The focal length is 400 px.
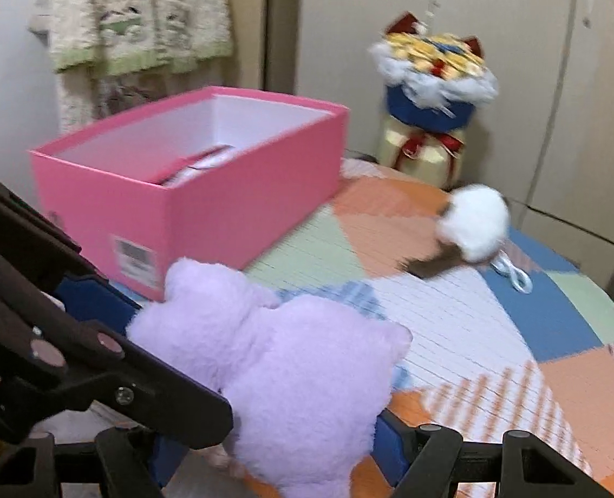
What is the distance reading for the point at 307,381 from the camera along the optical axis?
0.118 m

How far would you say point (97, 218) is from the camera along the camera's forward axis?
0.291 m

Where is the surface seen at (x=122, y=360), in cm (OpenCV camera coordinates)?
(-4.3, 2.5, 8.5)

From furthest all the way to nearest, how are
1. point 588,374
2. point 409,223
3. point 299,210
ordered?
point 409,223 > point 299,210 > point 588,374

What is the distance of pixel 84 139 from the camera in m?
0.369

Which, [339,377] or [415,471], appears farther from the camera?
[339,377]

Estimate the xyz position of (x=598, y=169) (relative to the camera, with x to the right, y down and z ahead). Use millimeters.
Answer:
(774, -248, 857)

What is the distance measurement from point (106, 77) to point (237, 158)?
35.49 inches

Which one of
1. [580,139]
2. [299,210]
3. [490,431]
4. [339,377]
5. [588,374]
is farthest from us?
[580,139]

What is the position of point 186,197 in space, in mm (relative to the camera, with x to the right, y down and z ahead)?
(-78, -36, 258)

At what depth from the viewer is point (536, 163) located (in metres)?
0.938

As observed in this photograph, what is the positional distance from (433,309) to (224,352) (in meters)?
0.256

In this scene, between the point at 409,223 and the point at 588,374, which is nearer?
the point at 588,374

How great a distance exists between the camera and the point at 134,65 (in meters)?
0.940

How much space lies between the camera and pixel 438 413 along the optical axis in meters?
0.249

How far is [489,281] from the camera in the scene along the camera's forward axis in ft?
1.256

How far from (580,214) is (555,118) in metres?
0.273

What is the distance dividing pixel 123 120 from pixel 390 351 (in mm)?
402

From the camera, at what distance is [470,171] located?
103.1cm

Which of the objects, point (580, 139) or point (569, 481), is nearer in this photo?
point (569, 481)

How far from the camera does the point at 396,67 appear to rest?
730 mm

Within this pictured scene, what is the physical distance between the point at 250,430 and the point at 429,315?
0.254 m

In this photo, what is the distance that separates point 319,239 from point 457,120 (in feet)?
1.799
